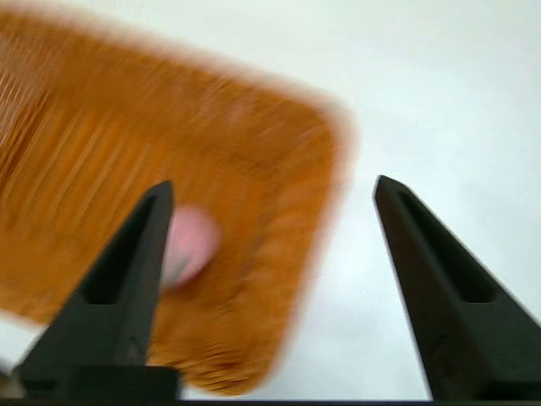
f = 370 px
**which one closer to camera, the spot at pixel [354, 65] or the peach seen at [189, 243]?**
The peach seen at [189, 243]

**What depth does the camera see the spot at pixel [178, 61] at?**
Roughly 28.0 cm

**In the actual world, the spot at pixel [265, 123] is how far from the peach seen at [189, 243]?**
Roughly 12.5 cm

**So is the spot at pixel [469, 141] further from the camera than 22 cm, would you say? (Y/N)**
Y

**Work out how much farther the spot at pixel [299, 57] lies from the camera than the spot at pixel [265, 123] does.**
Roughly 8.1 cm

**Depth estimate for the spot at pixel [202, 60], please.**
Roughly 38.1 cm

